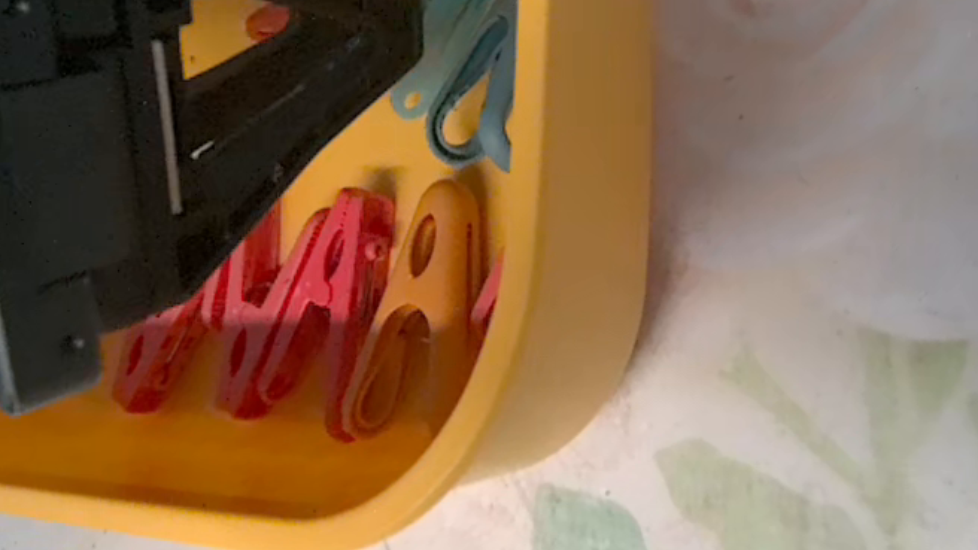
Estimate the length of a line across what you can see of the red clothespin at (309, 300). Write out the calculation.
Physical span ≈ 5.6 cm
Endpoints: (276, 402), (346, 190)
Apparent span = √((346 − 276)² + (402 − 190)²) = 223 px
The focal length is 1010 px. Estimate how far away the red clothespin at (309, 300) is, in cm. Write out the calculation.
Depth = focal length × physical span / apparent span = 1010 × 5.6 / 223 = 25.4 cm
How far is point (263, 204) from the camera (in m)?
0.18
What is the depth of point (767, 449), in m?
0.20
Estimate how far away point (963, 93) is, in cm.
18.7
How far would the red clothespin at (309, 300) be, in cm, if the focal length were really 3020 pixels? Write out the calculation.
Depth = focal length × physical span / apparent span = 3020 × 5.6 / 223 = 75.8 cm
